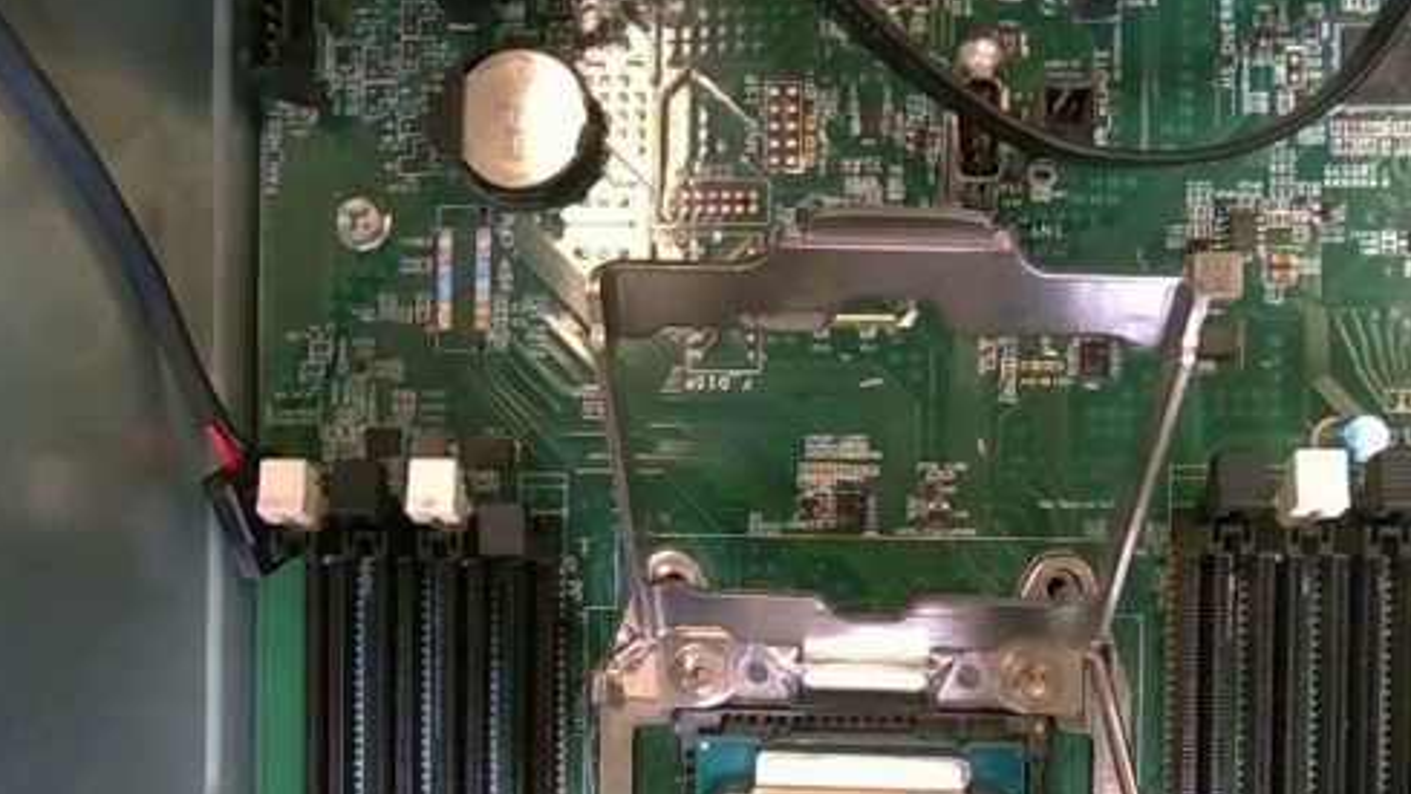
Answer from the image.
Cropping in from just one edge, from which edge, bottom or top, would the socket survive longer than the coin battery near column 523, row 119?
top
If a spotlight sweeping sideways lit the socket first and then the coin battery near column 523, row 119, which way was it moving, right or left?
left
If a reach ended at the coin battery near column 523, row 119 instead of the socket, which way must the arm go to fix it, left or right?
right
